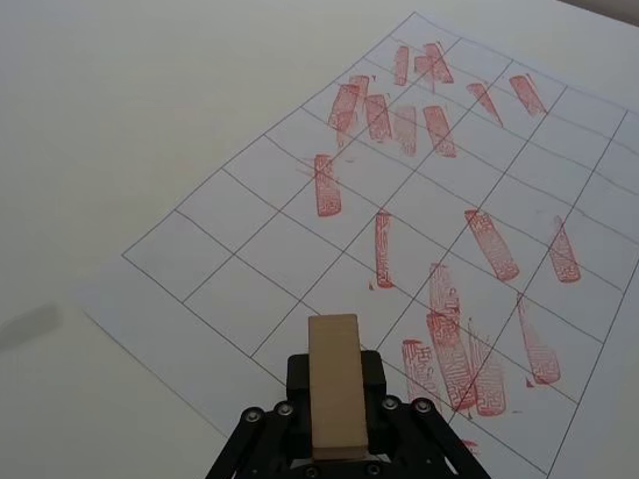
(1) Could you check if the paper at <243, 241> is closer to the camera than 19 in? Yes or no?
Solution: Yes
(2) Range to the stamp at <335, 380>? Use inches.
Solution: Roughly 6.0 in
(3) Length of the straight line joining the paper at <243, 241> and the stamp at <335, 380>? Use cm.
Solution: Roughly 7.7 cm
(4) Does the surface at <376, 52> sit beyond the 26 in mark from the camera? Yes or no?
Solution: No
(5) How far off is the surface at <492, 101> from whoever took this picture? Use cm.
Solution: Roughly 25.0 cm
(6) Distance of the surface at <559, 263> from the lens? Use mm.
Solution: Roughly 201 mm
